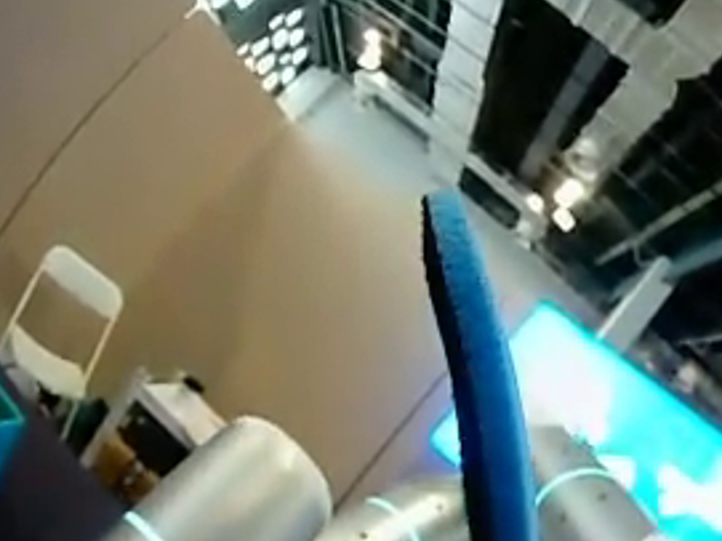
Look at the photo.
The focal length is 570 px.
Do you think point [158, 259] or point [414, 470] is closer to the camera? Point [414, 470]
Tell me the distance from the viewpoint to point [113, 227]. Say it as you would aloud. Eight feet
In terms of depth, which comes first from the camera: point [294, 153] or point [297, 433]? Point [297, 433]
Compare the depth of point [337, 427] and point [158, 409]. Which is farther? Point [337, 427]
How far is point [414, 470] located from point [113, 227]? Say it as you would aloud. Six feet
